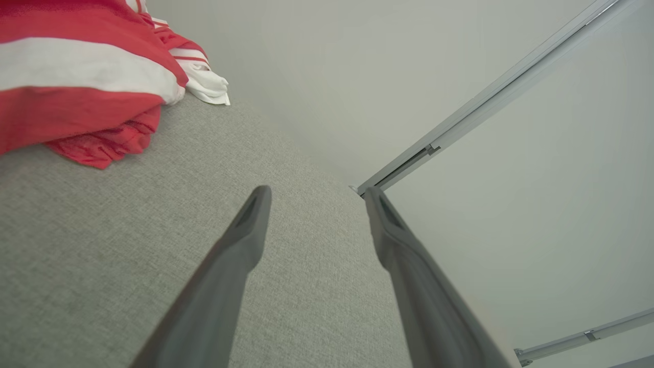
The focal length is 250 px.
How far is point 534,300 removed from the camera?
2.971ft

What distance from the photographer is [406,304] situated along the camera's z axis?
0.218ft

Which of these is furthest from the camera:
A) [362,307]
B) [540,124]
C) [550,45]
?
[540,124]

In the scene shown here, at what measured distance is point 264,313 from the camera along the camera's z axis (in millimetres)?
196

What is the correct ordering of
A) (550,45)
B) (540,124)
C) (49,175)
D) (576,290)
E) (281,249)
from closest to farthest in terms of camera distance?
(49,175) < (281,249) < (550,45) < (540,124) < (576,290)

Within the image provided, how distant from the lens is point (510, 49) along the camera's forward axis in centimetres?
54.9

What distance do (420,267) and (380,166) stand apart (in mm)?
690

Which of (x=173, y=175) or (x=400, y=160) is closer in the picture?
(x=173, y=175)

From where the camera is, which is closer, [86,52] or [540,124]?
[86,52]

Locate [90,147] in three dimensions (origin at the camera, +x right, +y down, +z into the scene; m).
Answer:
(-0.164, -0.022, 0.169)

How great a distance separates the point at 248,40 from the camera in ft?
2.040

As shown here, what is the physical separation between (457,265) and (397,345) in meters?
0.735

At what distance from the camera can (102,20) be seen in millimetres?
177

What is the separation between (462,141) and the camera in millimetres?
670

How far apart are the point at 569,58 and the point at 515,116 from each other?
16.3 centimetres

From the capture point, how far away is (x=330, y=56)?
61.3cm

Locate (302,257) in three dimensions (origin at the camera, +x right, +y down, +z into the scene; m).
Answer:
(-0.023, 0.082, 0.258)

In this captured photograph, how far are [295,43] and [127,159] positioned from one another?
529 millimetres

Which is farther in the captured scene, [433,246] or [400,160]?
[433,246]

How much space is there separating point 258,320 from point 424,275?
16.7 cm

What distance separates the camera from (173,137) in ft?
0.792

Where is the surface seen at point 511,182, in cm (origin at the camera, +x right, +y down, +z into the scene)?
(53.5, 1.1, 70.0)

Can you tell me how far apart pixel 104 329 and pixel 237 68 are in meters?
0.659
